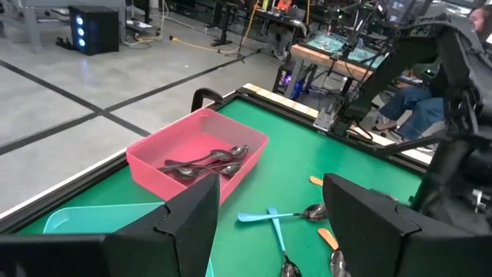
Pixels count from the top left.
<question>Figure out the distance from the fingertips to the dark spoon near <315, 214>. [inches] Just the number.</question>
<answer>16.0</answer>
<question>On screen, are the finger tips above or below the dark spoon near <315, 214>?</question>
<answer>above</answer>
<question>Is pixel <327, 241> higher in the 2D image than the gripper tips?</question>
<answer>no</answer>
